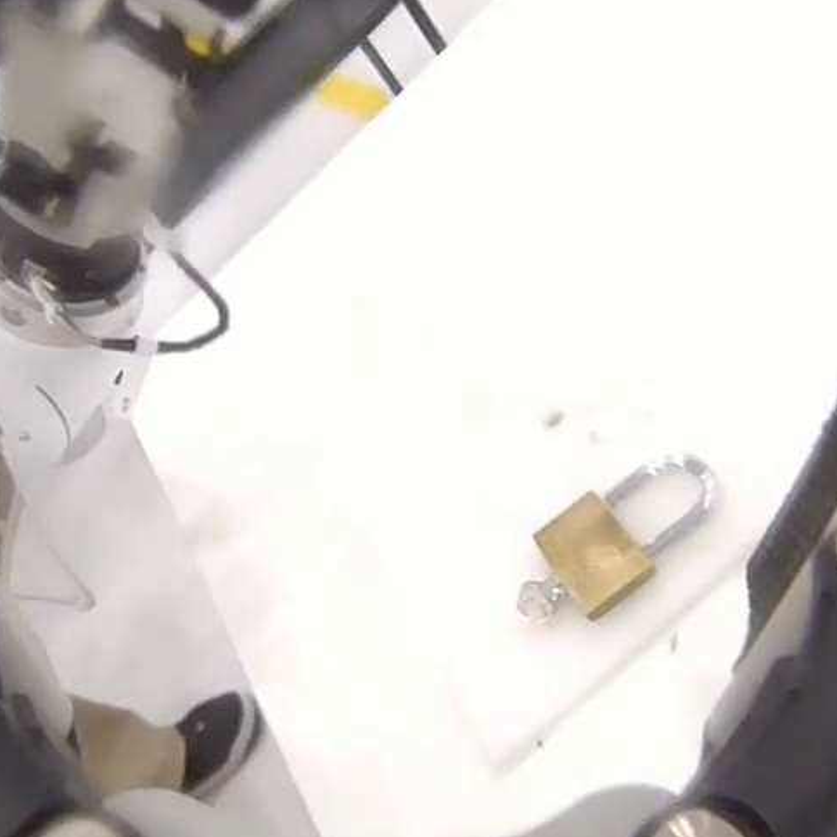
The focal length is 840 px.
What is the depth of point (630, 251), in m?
0.44
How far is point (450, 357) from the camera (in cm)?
47.3
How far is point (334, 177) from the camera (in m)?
0.67
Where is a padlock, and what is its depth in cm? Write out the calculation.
Position in the image: (599, 562)
Edges: (519, 611), (708, 469)
Size in pixels = √((708 − 519)² + (611 − 469)²) = 236 px
Real size ≈ 10.0 cm
Depth = focal length × real size / size in pixels = 840 × 10.0 / 236 = 35.6 cm
